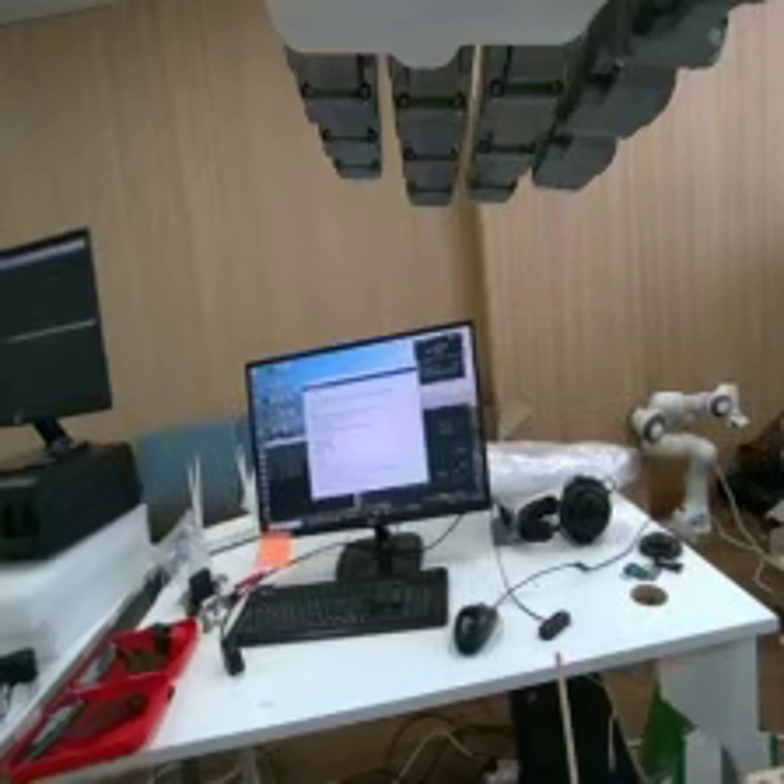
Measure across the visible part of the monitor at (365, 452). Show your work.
True span ≈ 53.2 cm
Endpoints: (255, 466), (485, 438)
Apparent span = √((485 - 255)² + (466 - 438)²) = 232 px
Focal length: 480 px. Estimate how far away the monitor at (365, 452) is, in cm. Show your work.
Depth = focal length · true span / apparent span = 480 · 53.2 / 232 = 110.1 cm
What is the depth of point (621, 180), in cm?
255.6
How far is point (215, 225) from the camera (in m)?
2.681
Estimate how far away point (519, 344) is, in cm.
258.5
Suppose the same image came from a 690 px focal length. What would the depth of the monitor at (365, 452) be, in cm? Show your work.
Depth = focal length · true span / apparent span = 690 · 53.2 / 232 = 158.2 cm
